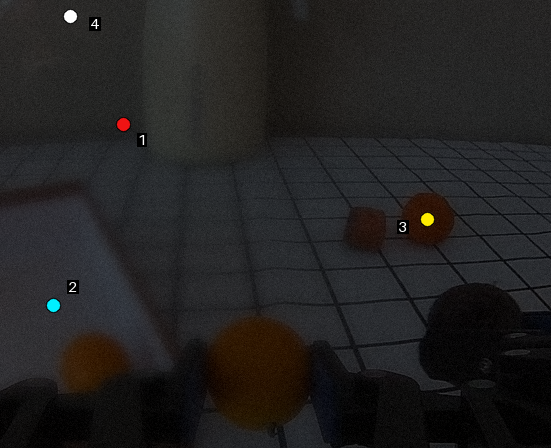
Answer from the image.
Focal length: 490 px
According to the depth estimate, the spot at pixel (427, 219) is 34.6 cm from the camera.
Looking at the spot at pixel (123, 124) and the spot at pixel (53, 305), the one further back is the spot at pixel (123, 124).
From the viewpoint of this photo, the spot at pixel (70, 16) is 54.0 cm away.
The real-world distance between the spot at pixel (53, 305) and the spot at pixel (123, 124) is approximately 38.8 cm.
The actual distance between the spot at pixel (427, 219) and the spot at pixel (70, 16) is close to 48.7 cm.
